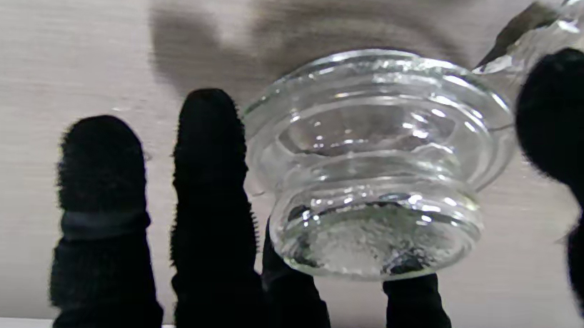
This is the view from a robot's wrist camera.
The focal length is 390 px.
true distance the point at (43, 314) to the point at (480, 6): 19.3 inches.
depth reading for the point at (43, 314): 16.5 inches.
the point at (204, 41) z-depth: 4.4 inches.
